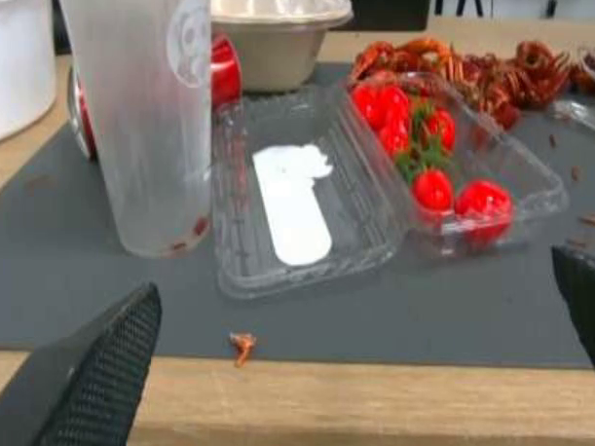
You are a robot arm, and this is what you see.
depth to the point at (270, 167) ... 35.6 cm
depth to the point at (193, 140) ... 26.6 cm
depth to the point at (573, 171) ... 36.4 cm
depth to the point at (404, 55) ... 48.8 cm
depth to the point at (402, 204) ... 27.2 cm
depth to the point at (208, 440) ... 20.2 cm
